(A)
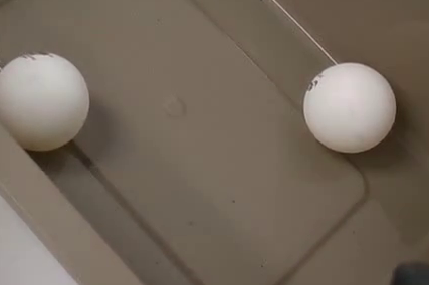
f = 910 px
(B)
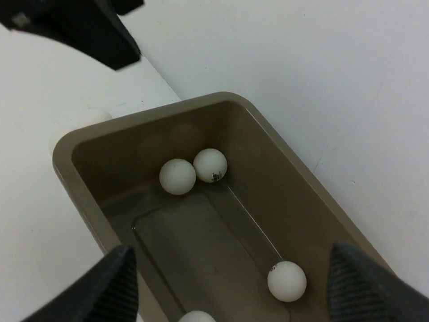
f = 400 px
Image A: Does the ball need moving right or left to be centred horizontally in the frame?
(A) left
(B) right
A
